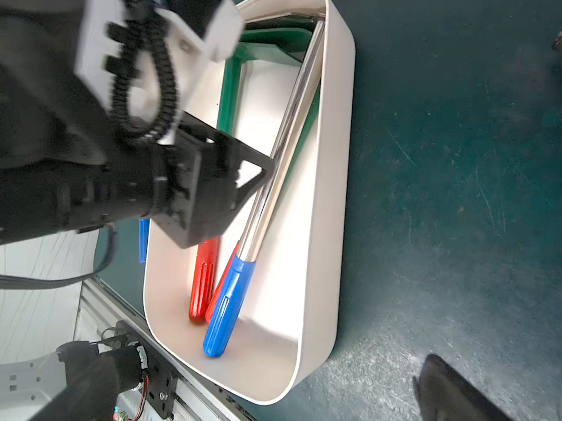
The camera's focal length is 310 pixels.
* **the blue handle near <237, 280> L-R distance from jaws (mm):** 29 left
* **the blue handle near <237, 280> offset from fingertips along pointing direction (mm):** 197
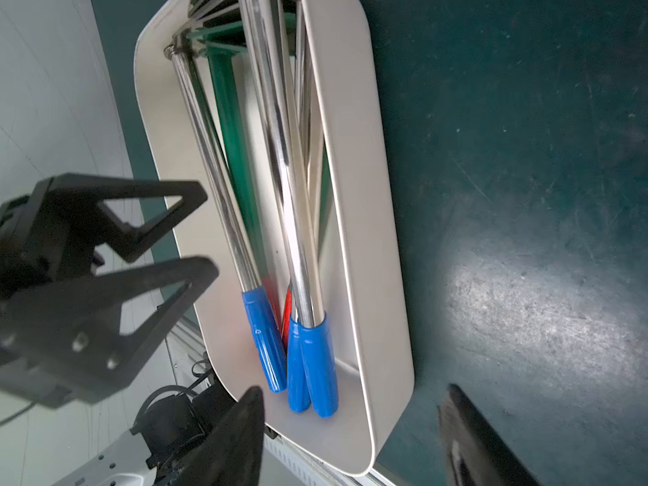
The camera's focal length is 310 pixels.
* **the blue handle near <259, 312> L-R distance from jaws (mm):** 94 left
* **the blue handle near <259, 312> offset from fingertips along pointing direction (mm):** 194
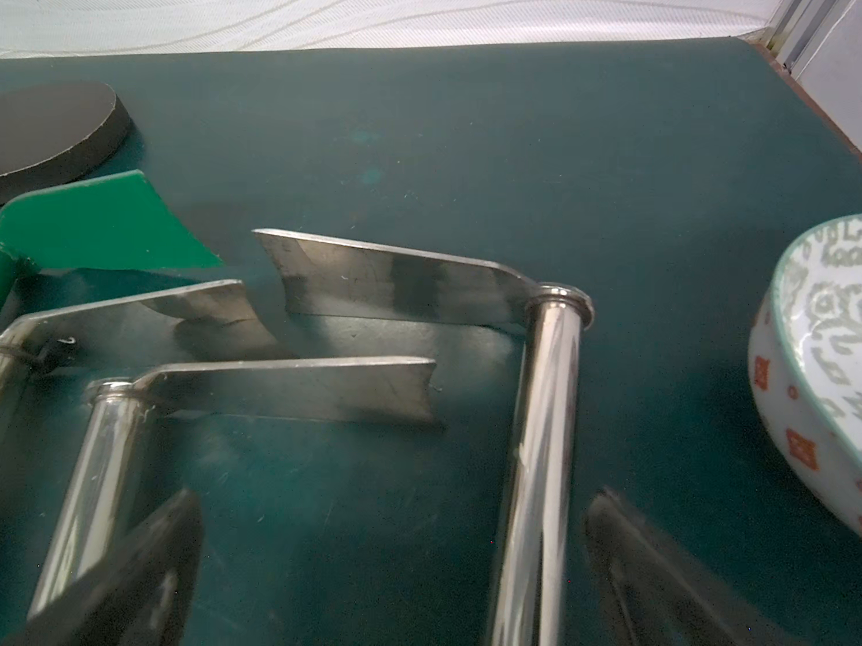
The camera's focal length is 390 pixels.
* **the patterned bowl near <841, 333> L-R distance from jaws (mm):** 175 right
* **the patterned bowl near <841, 333> offset from fingertips along pointing direction (mm):** 66
